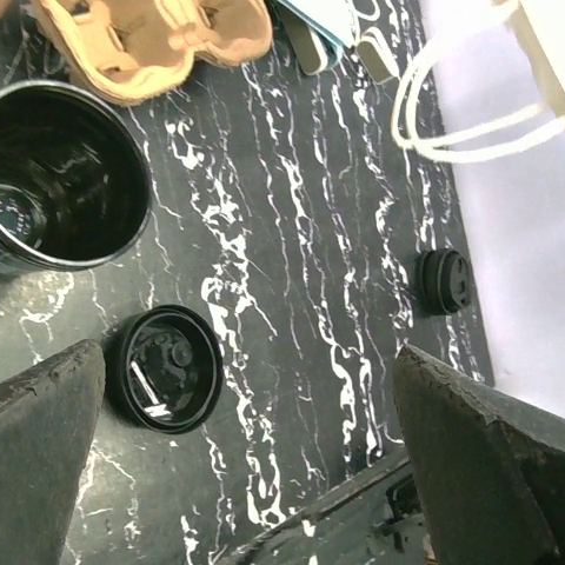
### Hit the glossy black cup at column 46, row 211 sideways toward the farthest side edge of the frame. Which way is that, left or right? Return JSON.
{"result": "right"}

### When adding a border on one side to centre the glossy black cup, which side is left without a border, right or left? Return JSON.
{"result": "right"}

